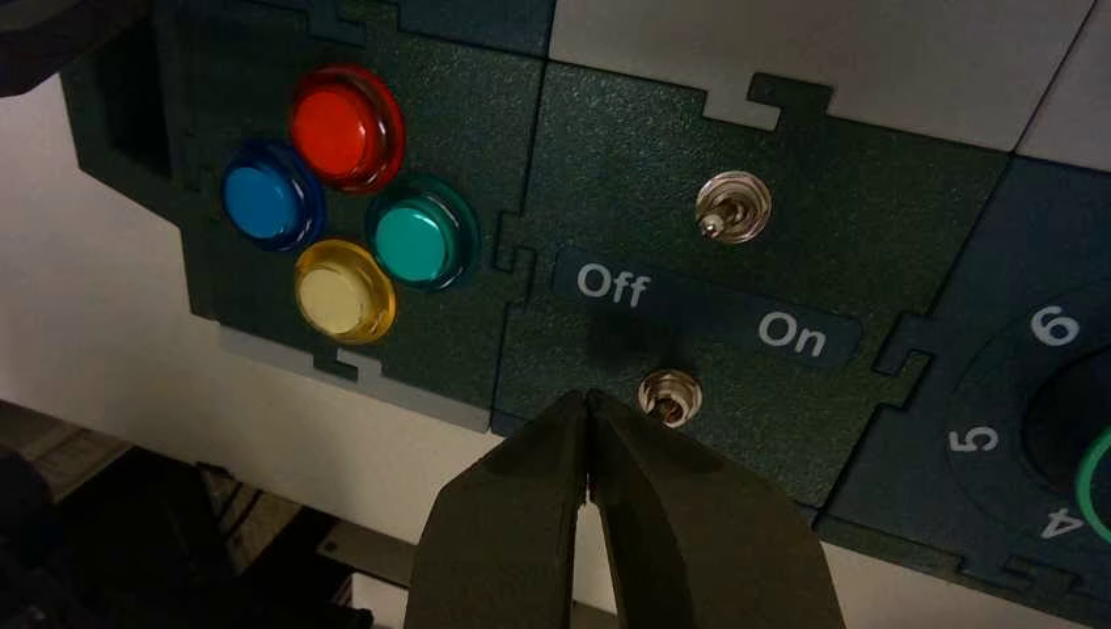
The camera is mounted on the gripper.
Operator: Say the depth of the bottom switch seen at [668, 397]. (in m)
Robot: 0.149 m
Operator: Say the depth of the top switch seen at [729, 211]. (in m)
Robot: 0.127 m
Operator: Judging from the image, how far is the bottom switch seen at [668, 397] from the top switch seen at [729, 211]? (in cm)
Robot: 5.2 cm
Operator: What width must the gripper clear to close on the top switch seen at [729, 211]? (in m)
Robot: 0.017 m
